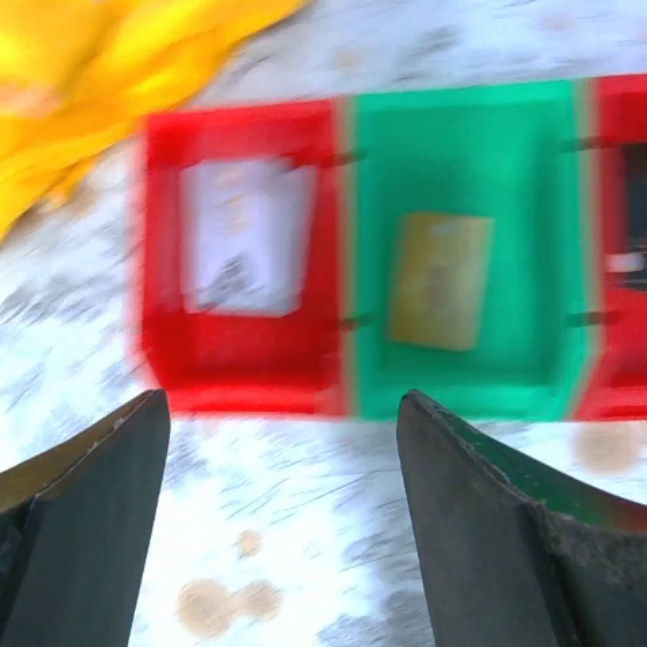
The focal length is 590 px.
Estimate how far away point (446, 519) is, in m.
0.103
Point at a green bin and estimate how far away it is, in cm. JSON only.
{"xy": [468, 378], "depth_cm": 34.6}
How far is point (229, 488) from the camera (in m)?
0.393
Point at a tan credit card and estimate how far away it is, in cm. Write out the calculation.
Position in the image: (438, 281)
Edges: (430, 348), (448, 213)
Apparent span = √((448 − 430)² + (348 − 213)²) = 136 px
Actual span ≈ 8.7 cm
Distance from the camera = focal length × actual span / apparent span = 590 × 8.7 / 136 = 37.7 cm
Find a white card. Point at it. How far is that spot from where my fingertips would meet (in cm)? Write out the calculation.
Where the fingertips would meet: at (280, 402), depth ≈ 14.9 cm
White card: at (245, 236), depth ≈ 39.1 cm
Forward = object depth − fingertip depth = 39.1 − 14.9 = 24.2 cm
Right of the fingertips ≈ -2.4 cm
Down from the fingertips ≈ -8.1 cm
Straight-line distance = √(forward² + right² + down²) = √(24.2² + (-2.4)² + (-8.1)²) = 25.6 cm
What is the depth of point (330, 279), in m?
0.385
